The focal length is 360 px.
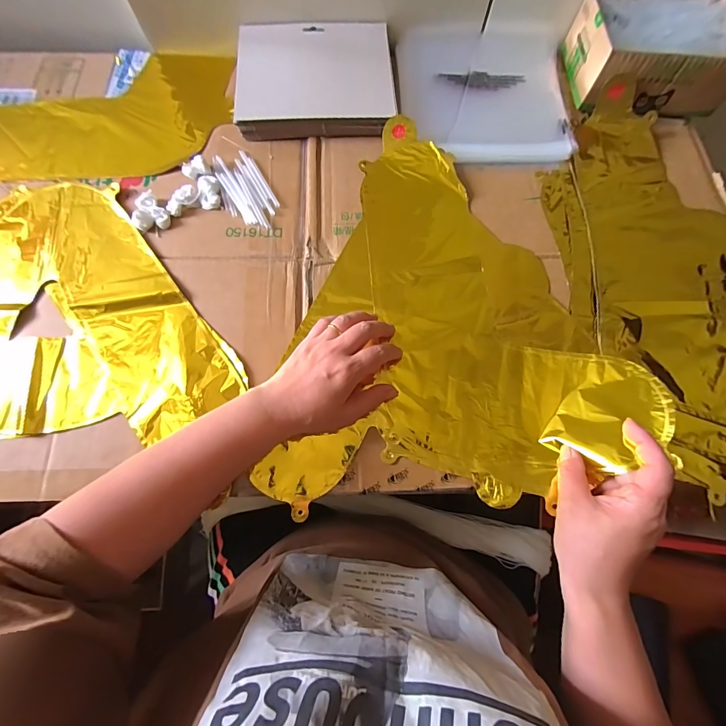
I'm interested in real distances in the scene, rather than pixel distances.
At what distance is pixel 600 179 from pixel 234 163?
0.453 m

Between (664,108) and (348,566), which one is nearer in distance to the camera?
(348,566)

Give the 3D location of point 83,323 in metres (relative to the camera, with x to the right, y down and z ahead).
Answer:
(-0.285, -0.040, 0.367)

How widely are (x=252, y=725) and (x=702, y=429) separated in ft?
1.473

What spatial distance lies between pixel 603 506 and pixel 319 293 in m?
0.320

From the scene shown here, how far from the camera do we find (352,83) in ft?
1.507

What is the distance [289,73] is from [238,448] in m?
0.470

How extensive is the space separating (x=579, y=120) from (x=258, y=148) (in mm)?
421

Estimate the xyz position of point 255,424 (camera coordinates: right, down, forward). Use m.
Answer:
(-0.089, 0.051, 0.299)

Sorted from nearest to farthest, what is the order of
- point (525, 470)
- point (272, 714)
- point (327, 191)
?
point (272, 714) → point (525, 470) → point (327, 191)

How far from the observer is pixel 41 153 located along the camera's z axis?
441mm

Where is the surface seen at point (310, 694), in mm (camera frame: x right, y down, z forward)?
(-28, 178, 193)

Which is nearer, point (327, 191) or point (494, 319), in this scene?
point (494, 319)

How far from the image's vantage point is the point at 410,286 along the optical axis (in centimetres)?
39.6

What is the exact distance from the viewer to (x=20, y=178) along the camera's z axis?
428mm

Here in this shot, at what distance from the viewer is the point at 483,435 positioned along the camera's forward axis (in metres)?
0.355

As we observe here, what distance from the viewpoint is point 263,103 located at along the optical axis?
44.2cm

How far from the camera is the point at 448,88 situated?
0.490 metres

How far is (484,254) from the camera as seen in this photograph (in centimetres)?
40.4

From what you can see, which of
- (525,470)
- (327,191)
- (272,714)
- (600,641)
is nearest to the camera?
(272,714)

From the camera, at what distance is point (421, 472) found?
1.139 feet

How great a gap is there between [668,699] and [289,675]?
0.796 m
